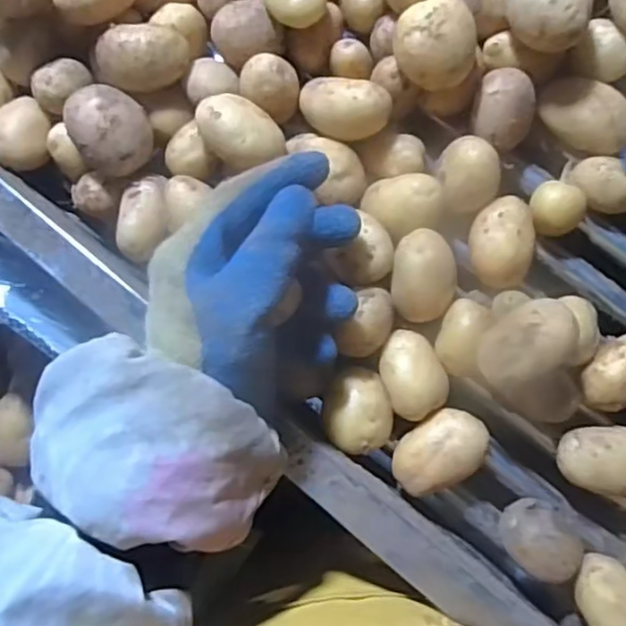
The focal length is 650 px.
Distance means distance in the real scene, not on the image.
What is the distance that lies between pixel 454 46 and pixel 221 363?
21.5cm

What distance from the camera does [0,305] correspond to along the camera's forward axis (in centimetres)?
41.6

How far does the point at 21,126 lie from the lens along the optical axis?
1.355ft

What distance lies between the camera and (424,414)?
1.246ft

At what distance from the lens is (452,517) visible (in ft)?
1.321

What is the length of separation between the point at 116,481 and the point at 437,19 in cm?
28.7

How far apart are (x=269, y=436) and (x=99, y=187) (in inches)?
8.01

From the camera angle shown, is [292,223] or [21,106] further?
[21,106]

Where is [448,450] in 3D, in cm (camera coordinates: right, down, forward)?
(7.7, 7.8, 37.2)

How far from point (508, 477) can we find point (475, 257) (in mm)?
135

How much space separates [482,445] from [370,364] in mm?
79

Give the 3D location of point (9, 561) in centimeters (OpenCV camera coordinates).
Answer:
(-12.6, 10.3, 27.2)

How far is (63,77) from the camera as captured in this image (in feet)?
1.333

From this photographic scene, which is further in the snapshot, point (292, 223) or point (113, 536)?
point (292, 223)

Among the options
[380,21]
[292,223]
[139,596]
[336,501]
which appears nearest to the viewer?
[139,596]

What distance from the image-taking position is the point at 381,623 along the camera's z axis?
1.095 feet

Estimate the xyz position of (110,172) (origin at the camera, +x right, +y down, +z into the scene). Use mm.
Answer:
(-123, -85, 395)

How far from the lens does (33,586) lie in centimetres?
26.4

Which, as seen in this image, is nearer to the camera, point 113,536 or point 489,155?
point 113,536

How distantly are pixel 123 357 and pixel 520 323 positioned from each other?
0.203 m

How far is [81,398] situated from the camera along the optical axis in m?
0.294

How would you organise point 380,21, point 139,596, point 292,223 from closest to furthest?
1. point 139,596
2. point 292,223
3. point 380,21

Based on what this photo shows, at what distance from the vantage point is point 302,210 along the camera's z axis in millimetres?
319
